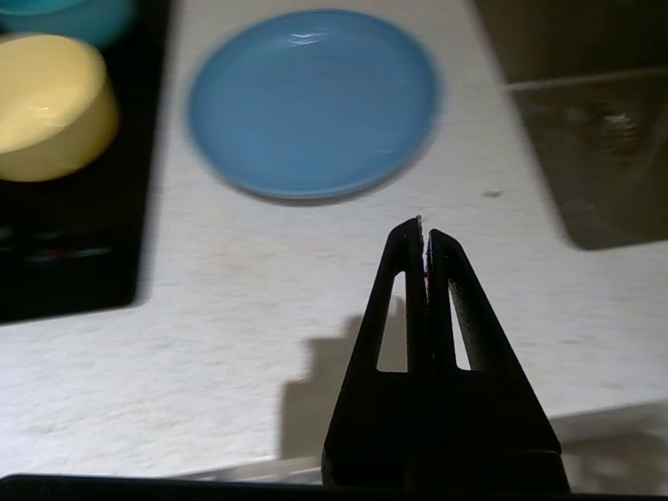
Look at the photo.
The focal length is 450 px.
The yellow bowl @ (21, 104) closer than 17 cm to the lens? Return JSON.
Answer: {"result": false}
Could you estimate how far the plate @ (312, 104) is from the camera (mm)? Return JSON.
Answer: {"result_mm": 391}
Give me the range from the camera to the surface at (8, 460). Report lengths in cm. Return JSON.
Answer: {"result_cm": 26.7}
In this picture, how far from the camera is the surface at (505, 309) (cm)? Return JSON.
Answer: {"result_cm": 27.9}
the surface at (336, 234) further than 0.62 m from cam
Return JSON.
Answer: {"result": false}
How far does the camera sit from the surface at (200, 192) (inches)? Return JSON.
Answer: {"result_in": 14.0}
